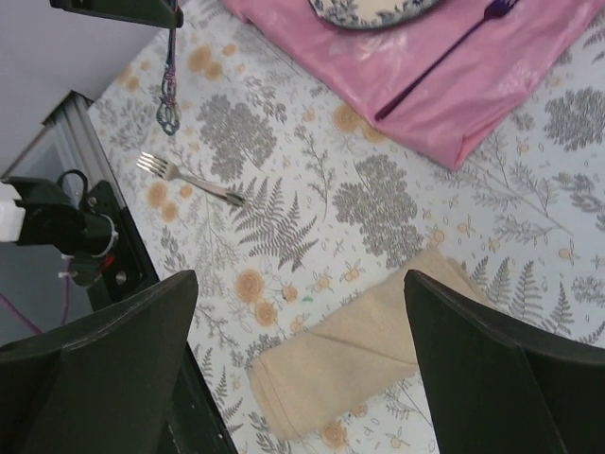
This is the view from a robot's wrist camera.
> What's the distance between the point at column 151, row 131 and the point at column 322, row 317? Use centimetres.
Roughly 40.1 centimetres.
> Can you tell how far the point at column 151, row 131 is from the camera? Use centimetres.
That's 58.3 centimetres.
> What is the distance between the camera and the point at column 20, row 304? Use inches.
Approximately 25.2 inches.
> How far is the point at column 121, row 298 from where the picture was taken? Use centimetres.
53.9 centimetres.
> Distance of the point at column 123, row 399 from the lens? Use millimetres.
Close to 89 millimetres.
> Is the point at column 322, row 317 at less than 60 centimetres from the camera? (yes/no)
Yes
